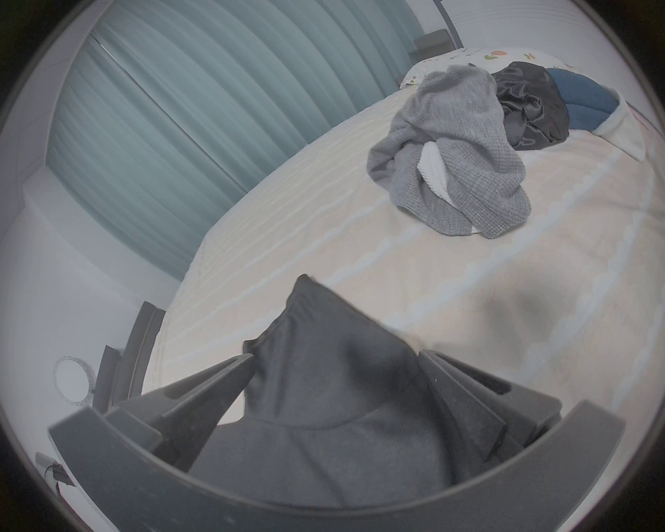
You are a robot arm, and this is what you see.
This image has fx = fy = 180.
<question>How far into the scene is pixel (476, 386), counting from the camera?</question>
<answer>4.9 cm</answer>
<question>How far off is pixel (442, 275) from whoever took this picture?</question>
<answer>13.4 cm</answer>
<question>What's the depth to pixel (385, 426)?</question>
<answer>9.3 cm</answer>
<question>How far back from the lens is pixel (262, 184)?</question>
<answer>84.9 cm</answer>
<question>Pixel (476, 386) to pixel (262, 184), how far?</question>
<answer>101.7 cm</answer>
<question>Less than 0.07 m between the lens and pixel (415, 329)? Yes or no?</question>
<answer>no</answer>
